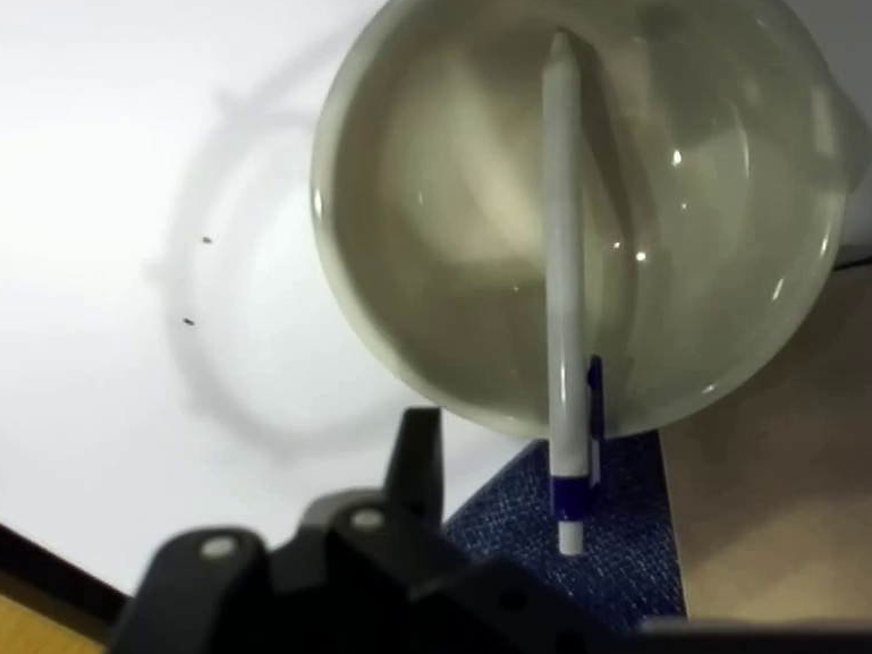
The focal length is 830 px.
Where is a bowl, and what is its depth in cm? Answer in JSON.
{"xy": [714, 153], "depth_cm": 22.2}
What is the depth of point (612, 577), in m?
0.296
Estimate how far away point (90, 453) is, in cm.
30.4
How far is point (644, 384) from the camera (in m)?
0.235
